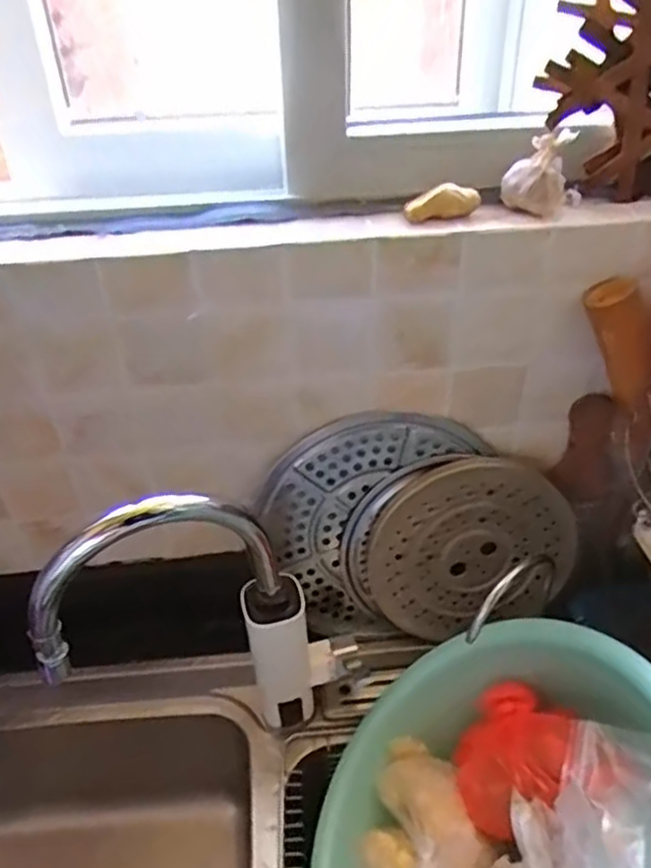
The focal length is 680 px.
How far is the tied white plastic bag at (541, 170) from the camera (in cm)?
57.9
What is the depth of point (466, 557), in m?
0.72
